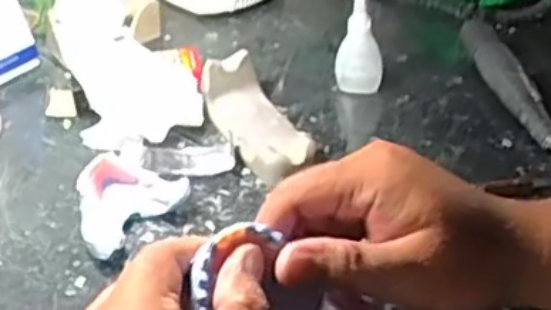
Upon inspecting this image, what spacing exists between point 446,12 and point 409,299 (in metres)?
0.400

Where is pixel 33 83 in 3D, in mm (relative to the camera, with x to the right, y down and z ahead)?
(-200, -60, 702)

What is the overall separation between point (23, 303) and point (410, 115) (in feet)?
1.006

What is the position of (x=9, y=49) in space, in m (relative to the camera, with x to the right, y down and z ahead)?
(-0.219, -0.087, 0.696)

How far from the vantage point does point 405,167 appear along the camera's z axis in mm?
416

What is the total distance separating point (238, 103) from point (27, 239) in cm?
18.3

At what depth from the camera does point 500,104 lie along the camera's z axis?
62.8 centimetres

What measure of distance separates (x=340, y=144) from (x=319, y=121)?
0.029 m

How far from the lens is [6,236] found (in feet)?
1.829

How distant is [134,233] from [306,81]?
0.204 meters

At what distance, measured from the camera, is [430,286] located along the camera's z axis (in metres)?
0.401

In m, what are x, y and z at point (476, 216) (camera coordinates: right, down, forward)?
(0.097, 0.030, 0.412)

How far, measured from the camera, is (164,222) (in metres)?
0.556

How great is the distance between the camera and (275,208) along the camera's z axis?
0.420 meters

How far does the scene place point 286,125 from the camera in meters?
0.625

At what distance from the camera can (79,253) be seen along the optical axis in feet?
1.759

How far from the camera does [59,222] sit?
56.0 cm
